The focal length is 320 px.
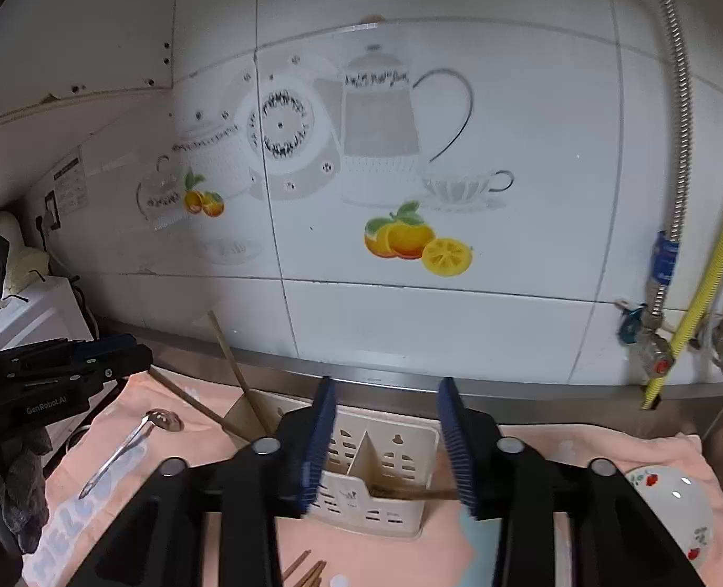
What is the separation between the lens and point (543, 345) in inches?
11.65

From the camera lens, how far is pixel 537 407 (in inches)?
11.99

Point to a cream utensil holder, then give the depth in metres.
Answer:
[375,478], 0.308 metres

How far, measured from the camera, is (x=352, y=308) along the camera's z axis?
1.124ft

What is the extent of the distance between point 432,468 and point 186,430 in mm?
380

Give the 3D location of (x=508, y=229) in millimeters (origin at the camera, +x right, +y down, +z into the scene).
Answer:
(127, -57, 257)

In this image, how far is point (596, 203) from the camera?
0.716 ft

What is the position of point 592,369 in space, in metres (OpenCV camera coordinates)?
(0.258, 0.084, 0.289)

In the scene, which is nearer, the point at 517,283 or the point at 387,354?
the point at 517,283

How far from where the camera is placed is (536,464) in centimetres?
6.6

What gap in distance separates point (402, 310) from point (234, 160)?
23.6 cm

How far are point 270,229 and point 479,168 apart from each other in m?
0.213

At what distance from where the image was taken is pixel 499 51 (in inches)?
7.38

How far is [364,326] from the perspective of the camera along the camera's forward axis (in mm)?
349

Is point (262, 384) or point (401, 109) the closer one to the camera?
point (401, 109)

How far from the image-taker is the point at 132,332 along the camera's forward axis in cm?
48.6

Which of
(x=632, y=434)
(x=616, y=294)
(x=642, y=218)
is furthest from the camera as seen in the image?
(x=632, y=434)

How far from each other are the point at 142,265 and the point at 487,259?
47.9 cm
